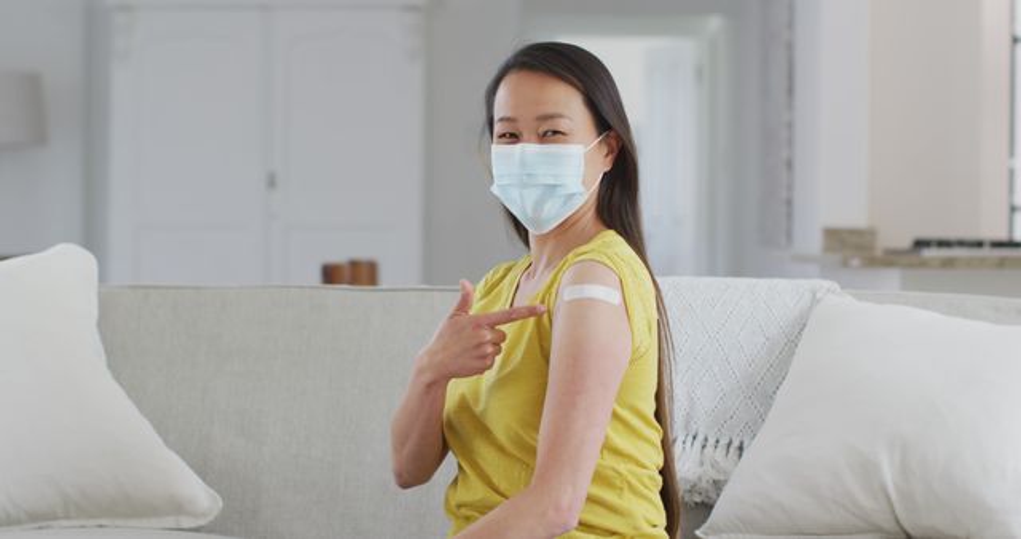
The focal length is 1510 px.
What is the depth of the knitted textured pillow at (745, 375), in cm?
234.2
